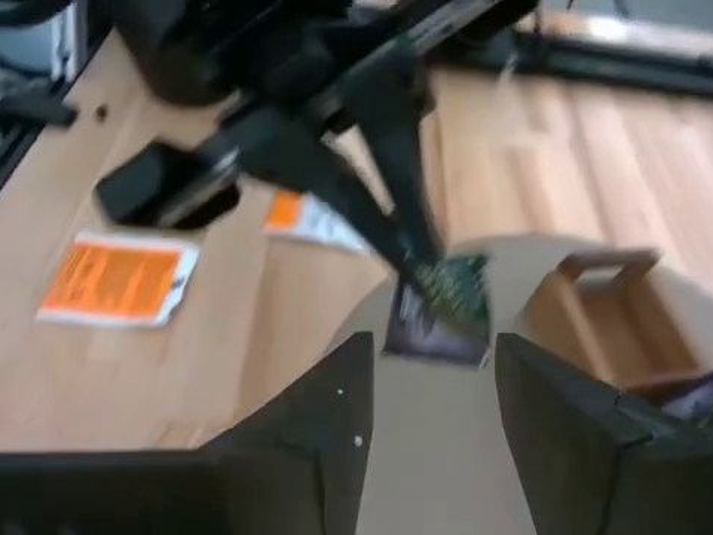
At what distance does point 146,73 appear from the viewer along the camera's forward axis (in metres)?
0.42

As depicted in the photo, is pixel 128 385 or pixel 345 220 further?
pixel 128 385

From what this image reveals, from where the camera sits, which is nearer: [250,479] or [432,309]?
[250,479]

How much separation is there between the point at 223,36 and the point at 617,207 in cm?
37.9

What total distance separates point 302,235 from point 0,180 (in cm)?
22.4

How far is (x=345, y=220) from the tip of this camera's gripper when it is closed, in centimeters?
7.6

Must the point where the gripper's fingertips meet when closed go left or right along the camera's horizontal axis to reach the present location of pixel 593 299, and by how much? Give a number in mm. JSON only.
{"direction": "right", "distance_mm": 148}

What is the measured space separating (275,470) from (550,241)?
381mm

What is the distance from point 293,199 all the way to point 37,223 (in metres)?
0.18

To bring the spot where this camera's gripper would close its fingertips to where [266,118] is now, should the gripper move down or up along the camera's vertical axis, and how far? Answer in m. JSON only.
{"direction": "up", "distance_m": 0.069}

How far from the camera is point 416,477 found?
10.54 inches

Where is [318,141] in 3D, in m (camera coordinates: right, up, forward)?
(-0.012, 0.043, 0.166)

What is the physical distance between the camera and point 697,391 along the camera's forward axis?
25.0 centimetres

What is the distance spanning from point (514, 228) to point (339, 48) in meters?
0.27

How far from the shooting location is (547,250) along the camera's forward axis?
1.236ft

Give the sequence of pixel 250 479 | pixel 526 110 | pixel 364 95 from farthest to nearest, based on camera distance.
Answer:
1. pixel 526 110
2. pixel 364 95
3. pixel 250 479

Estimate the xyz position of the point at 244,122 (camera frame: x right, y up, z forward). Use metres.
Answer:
(-0.038, 0.049, 0.168)

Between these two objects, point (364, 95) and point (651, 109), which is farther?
point (651, 109)

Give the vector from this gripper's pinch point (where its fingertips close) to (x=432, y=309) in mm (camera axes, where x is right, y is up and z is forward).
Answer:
(7, 4, 56)

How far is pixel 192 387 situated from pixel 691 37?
746mm

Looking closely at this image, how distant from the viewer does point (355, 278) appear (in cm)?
34.6

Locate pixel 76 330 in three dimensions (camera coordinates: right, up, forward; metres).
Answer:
(-0.170, -0.039, 0.308)

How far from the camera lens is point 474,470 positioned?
0.27 m

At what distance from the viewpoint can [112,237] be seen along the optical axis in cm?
35.0

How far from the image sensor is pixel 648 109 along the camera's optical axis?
51.9cm

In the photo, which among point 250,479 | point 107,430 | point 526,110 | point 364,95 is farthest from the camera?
point 526,110

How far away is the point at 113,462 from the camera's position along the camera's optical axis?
0.04 metres
